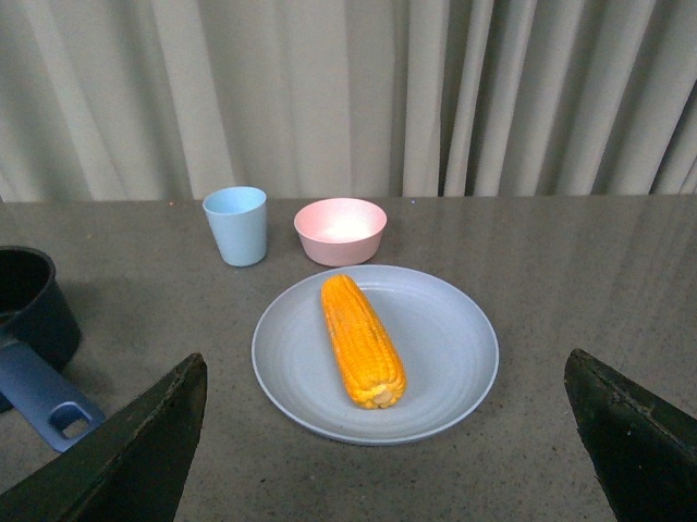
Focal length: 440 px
Counting only the direction the gripper points, the plate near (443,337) is ahead of the jaw tips by 26.7cm.
The lateral move that lines the hand up with the plate is 8.7cm right.
For the fingertips to be even with the corn, the arm must advance 19.2cm.
